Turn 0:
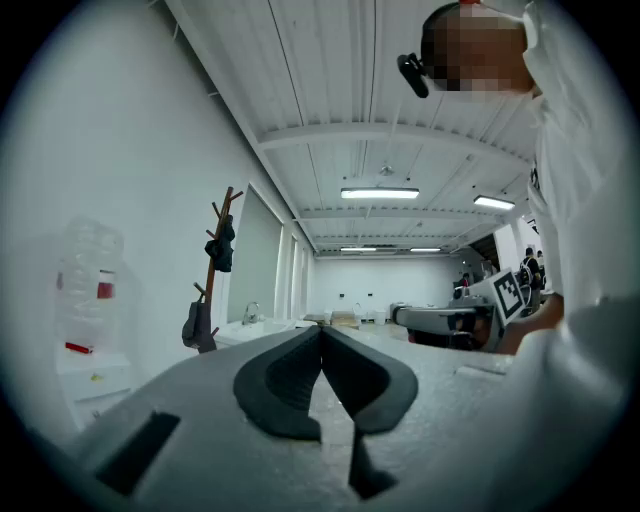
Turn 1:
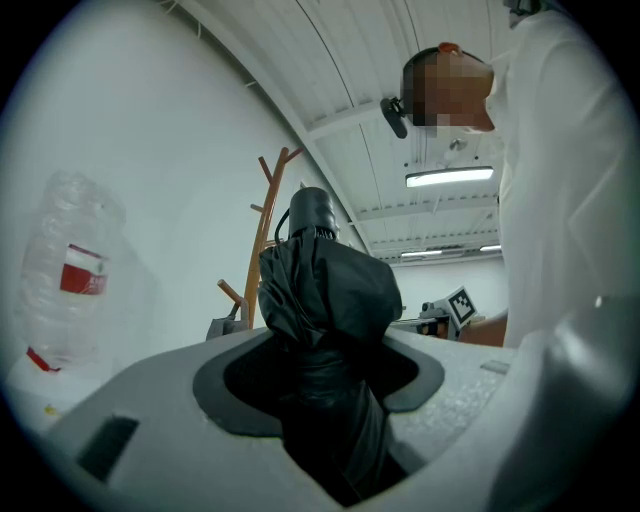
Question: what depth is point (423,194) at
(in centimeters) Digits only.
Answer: 218

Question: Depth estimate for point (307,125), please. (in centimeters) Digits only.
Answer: 130

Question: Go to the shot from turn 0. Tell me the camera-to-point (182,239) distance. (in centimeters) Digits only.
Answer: 84

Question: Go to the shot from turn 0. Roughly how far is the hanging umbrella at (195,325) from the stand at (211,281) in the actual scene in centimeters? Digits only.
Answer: 21

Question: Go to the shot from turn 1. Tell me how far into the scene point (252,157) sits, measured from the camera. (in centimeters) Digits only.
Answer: 94

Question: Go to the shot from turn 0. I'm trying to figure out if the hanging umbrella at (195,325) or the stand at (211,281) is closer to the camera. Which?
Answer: hanging umbrella

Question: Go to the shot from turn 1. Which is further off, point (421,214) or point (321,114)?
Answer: point (421,214)

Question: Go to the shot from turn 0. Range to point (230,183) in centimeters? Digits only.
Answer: 132

